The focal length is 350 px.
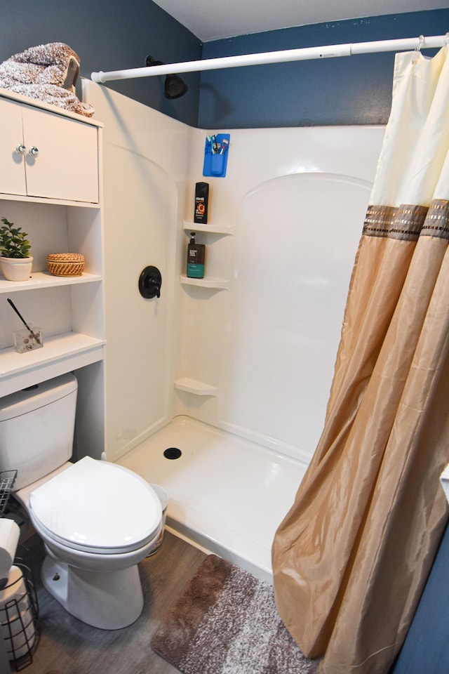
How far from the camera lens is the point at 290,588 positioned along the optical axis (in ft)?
4.25

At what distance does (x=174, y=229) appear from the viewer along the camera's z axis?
1997mm

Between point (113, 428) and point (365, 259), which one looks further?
point (113, 428)

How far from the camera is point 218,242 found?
2082 mm

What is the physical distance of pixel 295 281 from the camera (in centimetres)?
192

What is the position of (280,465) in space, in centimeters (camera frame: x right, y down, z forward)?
(34, 78, 211)

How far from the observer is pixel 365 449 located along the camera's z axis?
3.31ft

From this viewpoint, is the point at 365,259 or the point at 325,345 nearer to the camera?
the point at 365,259

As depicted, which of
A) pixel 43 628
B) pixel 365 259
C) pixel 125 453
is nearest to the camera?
pixel 365 259

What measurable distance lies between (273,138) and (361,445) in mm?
1524

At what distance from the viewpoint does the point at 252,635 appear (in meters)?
1.28

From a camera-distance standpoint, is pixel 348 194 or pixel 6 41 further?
pixel 348 194

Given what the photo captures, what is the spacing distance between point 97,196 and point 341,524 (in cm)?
144

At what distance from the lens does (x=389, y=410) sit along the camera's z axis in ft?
3.17

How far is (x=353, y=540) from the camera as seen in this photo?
1070 millimetres

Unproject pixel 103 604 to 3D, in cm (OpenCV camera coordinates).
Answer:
(-44, 97, 127)

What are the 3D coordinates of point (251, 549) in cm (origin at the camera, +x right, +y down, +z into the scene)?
(12, 93, 153)

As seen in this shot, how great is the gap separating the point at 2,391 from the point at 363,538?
124cm

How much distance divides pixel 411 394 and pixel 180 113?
72.4 inches

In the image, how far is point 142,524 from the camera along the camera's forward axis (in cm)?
117

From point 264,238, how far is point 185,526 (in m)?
1.52

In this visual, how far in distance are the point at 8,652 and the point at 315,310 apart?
6.03ft

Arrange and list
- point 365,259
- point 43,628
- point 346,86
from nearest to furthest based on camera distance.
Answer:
point 365,259 → point 43,628 → point 346,86
